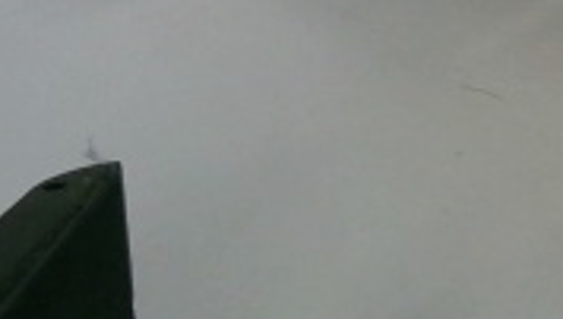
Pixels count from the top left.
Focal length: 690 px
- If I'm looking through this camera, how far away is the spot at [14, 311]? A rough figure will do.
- Roughly 0.07 m
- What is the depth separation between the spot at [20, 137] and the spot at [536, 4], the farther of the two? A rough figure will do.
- Roughly 0.06 m
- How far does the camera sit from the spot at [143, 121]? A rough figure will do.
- Roughly 0.21 m
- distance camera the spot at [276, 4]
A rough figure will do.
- Roughly 0.25 m
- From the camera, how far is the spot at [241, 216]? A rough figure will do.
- Roughly 0.19 m
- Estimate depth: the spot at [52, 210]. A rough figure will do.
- Roughly 0.08 m
